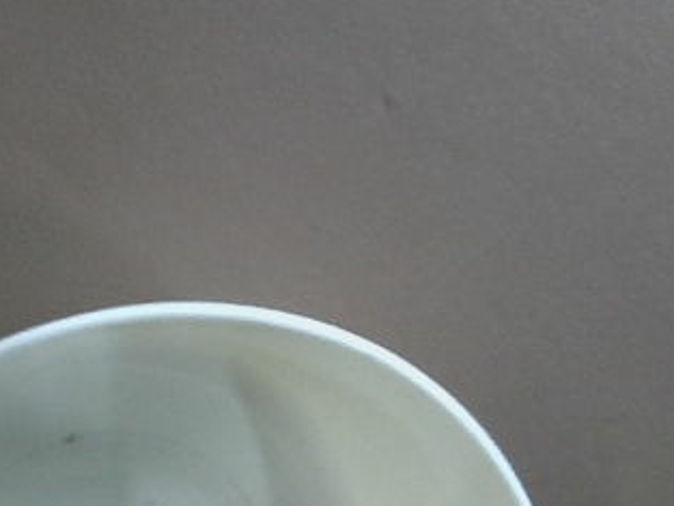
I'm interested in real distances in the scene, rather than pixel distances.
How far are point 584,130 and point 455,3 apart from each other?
0.037m

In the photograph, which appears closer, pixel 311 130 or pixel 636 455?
pixel 311 130

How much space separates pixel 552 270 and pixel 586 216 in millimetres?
13

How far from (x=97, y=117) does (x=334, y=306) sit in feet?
0.179

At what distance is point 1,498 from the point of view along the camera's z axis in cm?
16.1

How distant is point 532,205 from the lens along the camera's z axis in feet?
0.641

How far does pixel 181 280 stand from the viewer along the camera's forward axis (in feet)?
0.557

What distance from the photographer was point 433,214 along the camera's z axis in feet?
0.614

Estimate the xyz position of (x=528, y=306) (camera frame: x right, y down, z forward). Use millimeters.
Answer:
(37, 10, 198)

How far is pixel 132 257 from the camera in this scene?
16.6 centimetres

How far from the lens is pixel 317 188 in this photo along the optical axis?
0.177m

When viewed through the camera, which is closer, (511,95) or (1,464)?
(1,464)

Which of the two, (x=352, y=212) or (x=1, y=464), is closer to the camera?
(x=1, y=464)

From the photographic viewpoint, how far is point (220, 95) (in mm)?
168

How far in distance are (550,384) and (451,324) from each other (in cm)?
2.6

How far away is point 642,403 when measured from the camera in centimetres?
21.2

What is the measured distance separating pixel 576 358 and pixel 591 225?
26 mm

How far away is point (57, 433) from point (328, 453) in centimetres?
4.8

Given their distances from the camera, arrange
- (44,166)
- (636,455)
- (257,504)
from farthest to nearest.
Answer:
(636,455)
(257,504)
(44,166)

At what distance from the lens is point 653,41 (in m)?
0.201

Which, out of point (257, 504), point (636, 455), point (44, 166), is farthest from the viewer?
point (636, 455)

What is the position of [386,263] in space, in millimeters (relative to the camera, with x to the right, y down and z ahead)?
(9, 2, 185)

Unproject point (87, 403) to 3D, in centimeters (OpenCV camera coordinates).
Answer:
(-4.1, 2.5, 16.4)
